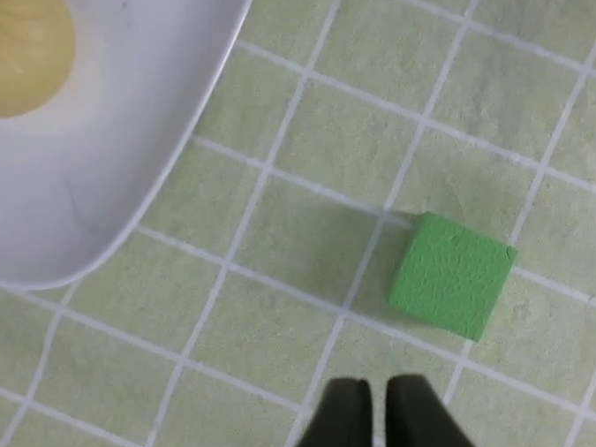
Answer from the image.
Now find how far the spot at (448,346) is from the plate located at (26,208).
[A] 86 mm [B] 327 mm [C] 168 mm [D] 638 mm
C
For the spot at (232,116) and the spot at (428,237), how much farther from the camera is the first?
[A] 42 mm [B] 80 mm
A
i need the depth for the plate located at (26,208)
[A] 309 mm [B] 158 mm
A
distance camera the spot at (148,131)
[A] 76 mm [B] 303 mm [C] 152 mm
B
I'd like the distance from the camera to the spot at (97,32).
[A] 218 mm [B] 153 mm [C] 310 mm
C
